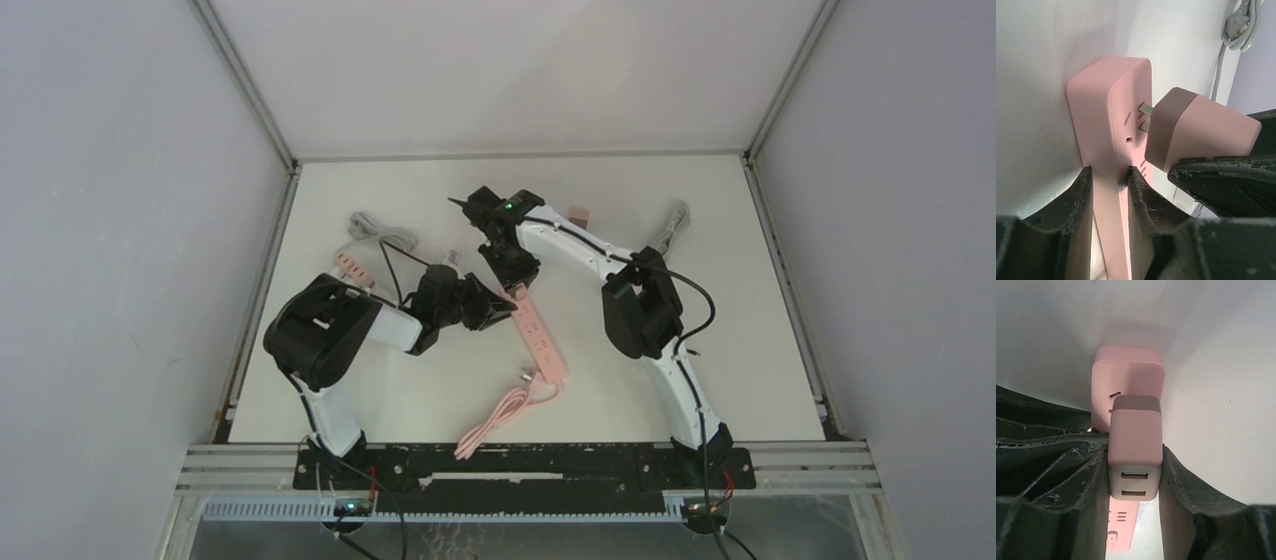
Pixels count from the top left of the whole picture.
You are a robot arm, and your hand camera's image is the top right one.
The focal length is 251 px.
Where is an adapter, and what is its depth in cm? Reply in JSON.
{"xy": [1200, 131], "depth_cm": 11.1}
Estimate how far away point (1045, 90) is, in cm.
11.2
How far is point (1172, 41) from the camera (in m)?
0.222
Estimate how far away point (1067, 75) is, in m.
0.121
